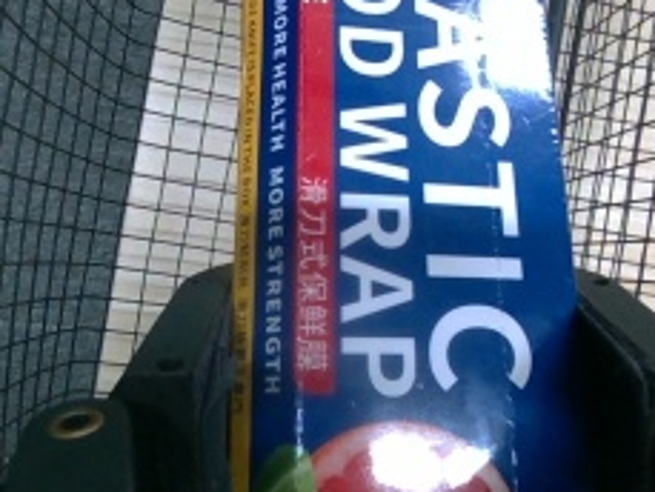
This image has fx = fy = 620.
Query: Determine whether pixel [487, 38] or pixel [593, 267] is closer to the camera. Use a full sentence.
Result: Comparing pixel [487, 38] and pixel [593, 267], the smaller distance from the camera belongs to pixel [487, 38].
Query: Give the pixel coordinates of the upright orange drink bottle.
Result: This image doesn't seem to have an upright orange drink bottle in it.
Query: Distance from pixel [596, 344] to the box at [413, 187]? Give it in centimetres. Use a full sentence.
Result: From the box at [413, 187] to pixel [596, 344] it is 3.3 cm.
